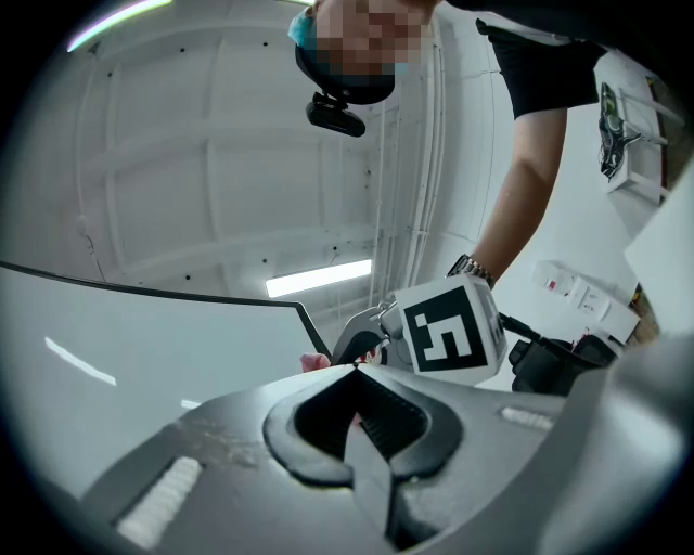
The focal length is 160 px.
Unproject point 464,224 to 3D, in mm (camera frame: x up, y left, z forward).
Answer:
(787, -1550, 1937)

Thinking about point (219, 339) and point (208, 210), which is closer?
point (219, 339)

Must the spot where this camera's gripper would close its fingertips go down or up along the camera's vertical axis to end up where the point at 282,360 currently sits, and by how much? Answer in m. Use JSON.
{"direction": "down", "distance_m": 0.059}

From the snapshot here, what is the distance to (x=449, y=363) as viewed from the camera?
0.097 meters

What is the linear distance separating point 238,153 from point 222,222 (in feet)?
2.833

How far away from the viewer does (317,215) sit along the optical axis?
2.238 metres

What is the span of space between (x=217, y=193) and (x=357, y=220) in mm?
2013

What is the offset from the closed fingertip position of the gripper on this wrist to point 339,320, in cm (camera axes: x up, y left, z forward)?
(-61.9, 21.9, 269.1)

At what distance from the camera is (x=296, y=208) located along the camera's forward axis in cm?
205.7

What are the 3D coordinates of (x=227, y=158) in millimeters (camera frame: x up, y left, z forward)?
(1444, 1461, 1370)

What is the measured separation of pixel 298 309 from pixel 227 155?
227.3 cm

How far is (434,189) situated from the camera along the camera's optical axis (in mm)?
1822

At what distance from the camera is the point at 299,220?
2.148 meters

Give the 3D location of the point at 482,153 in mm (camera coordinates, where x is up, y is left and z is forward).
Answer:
(1629, -1641, 1421)

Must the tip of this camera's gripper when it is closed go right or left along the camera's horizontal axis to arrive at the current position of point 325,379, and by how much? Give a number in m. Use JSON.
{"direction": "left", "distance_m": 0.022}

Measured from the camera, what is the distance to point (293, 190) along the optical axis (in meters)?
1.937

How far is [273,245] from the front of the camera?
205.3 cm

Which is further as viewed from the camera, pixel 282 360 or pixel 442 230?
pixel 442 230

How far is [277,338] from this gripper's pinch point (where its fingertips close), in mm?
194

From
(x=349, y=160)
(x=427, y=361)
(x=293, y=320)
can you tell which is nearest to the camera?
(x=427, y=361)

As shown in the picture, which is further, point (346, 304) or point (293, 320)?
point (346, 304)

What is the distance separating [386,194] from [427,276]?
4.966ft

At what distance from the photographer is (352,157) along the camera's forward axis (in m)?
2.118

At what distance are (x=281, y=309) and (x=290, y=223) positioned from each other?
2.084 m

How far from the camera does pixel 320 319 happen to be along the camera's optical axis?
2.718 m

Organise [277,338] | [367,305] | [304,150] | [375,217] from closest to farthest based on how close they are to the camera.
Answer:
[277,338]
[304,150]
[375,217]
[367,305]

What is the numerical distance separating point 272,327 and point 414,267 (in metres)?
2.372
